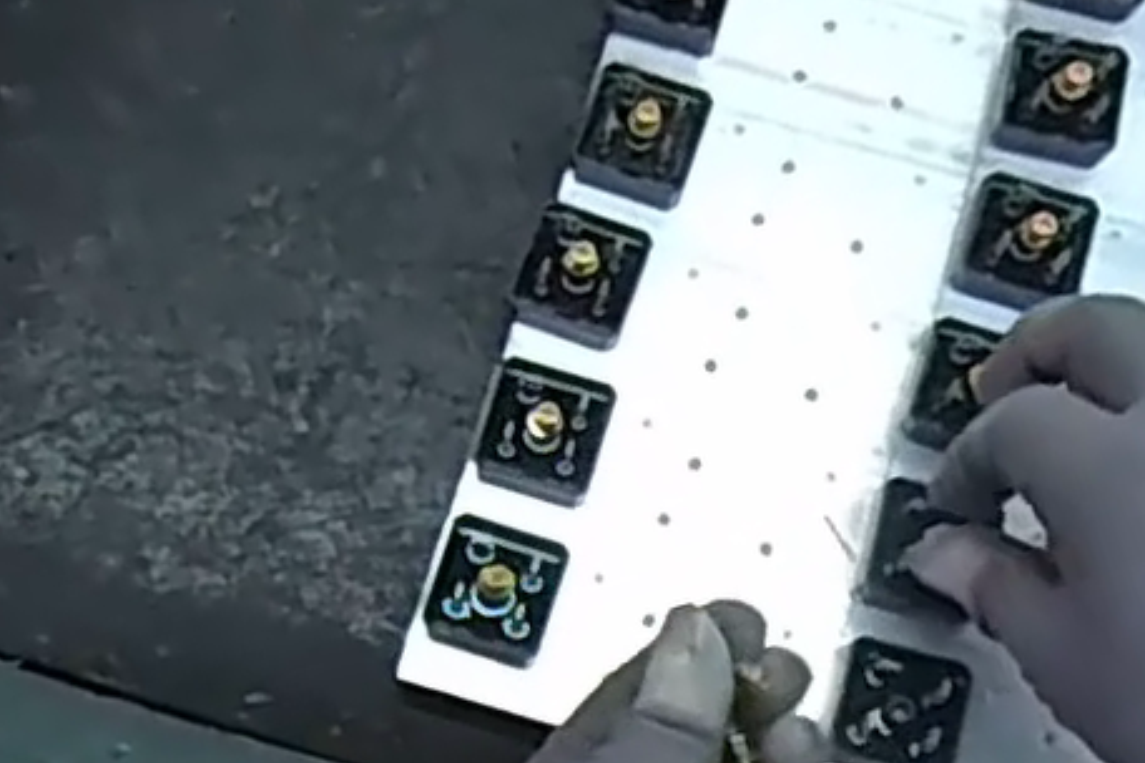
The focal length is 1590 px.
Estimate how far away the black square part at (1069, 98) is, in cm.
48.9
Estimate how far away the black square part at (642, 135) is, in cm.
48.4
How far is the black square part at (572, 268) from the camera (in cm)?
47.7
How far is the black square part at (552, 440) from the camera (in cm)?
47.0
